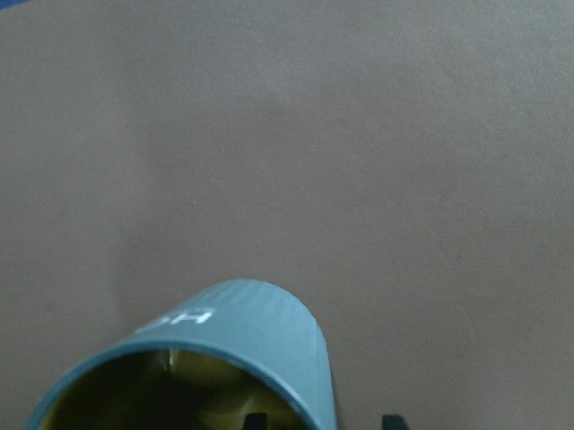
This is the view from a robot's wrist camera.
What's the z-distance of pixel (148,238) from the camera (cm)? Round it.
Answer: 20cm
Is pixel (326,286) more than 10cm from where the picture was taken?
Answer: yes
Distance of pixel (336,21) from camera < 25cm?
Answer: yes
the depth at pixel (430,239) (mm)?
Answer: 193mm
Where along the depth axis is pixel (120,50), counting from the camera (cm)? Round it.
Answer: 20cm
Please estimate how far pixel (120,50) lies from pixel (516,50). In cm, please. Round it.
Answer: 19cm
